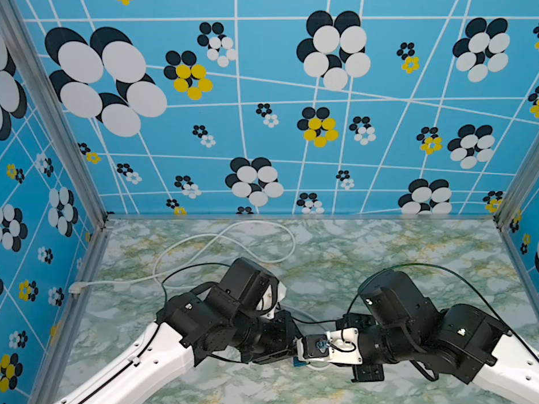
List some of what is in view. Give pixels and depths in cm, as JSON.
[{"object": "white power strip cord", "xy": [75, 288], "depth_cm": 108.5}]
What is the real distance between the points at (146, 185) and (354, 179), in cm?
58.4
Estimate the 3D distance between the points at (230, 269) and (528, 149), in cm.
92.0
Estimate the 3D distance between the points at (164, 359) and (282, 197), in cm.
80.3
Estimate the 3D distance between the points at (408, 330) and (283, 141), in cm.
70.0
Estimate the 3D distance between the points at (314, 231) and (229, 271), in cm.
64.6
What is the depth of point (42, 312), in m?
1.051
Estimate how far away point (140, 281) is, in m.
1.091
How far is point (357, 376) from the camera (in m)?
0.604
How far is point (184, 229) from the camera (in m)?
1.202
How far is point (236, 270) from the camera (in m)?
0.579
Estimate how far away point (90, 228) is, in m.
1.252
